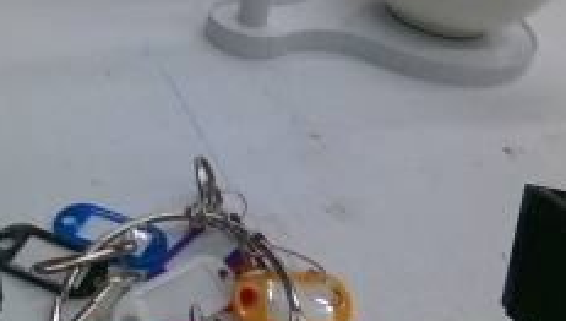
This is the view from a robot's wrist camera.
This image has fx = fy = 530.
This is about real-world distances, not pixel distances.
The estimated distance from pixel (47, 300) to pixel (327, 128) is 0.177 m.
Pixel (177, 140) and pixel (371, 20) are 0.192 m apart.
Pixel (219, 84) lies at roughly 0.313 m from the camera.
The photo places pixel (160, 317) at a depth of 0.179 m.
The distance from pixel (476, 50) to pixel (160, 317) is 0.301 m.
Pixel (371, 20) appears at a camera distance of 0.391 m.
